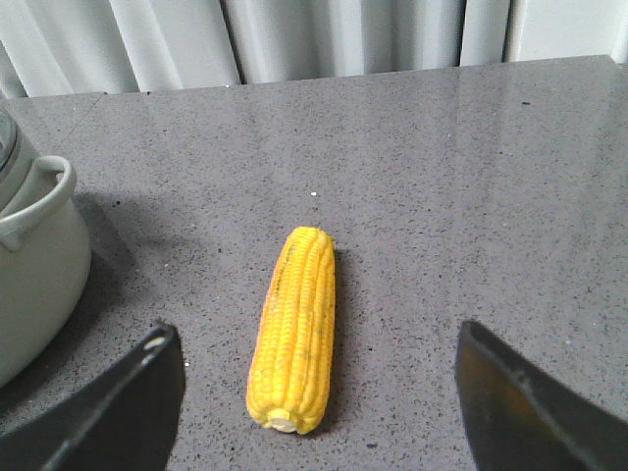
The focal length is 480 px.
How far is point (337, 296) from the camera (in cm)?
37.8
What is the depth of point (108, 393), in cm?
8.4
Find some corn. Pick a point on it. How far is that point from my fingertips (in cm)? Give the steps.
Where the fingertips would meet: pixel (320, 355), depth: about 11.7 cm
Corn: pixel (295, 328), depth: about 30.2 cm
Forward = object depth - fingertip depth = 30.2 - 11.7 = 18.5 cm
Right of the fingertips: about -1.5 cm
Down from the fingertips: about 3.3 cm
Straight-line distance = sqrt(forward^2 + right^2 + down^2) = sqrt(18.5^2 + (-1.5)^2 + 3.3^2) = 18.9 cm
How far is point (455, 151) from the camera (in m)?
0.499
